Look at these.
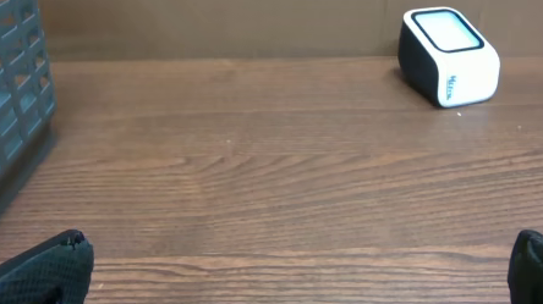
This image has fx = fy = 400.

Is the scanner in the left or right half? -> right
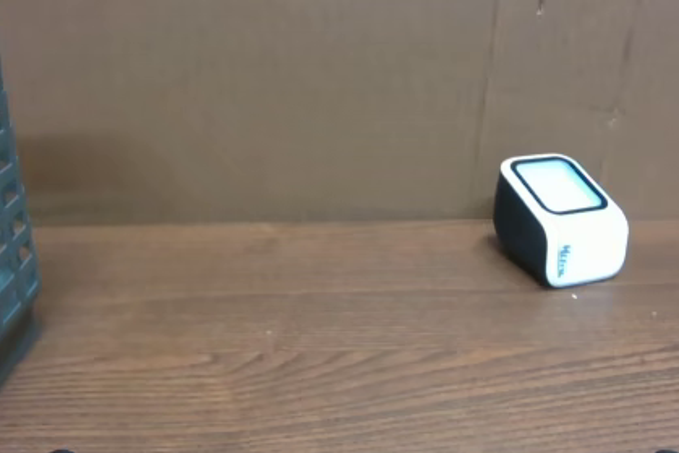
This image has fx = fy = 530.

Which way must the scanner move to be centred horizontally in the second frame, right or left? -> left
